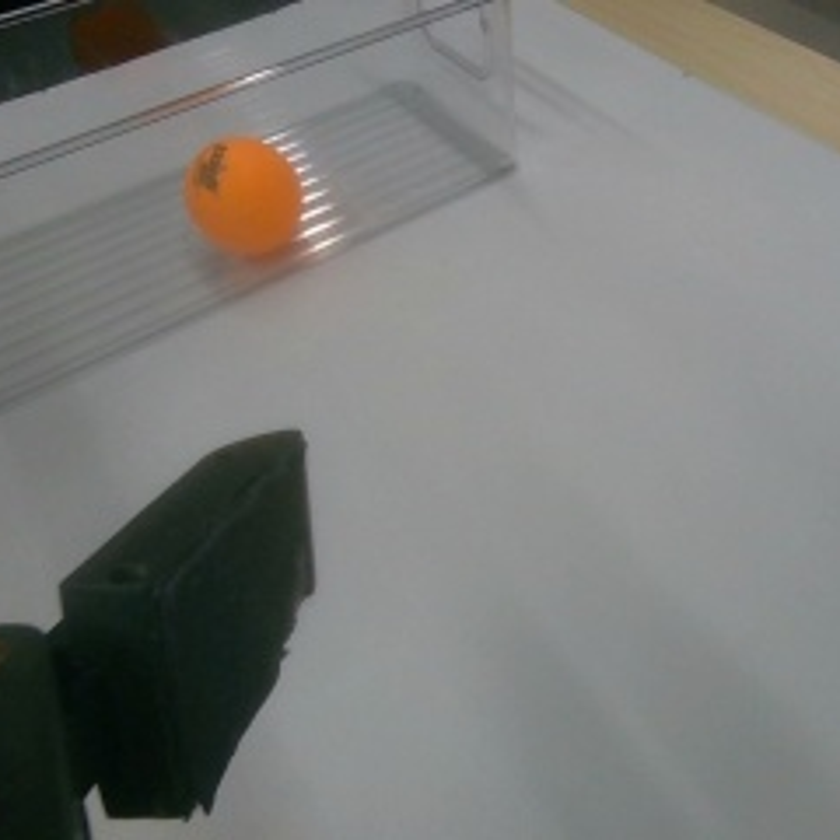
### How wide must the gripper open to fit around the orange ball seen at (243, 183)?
about 37mm

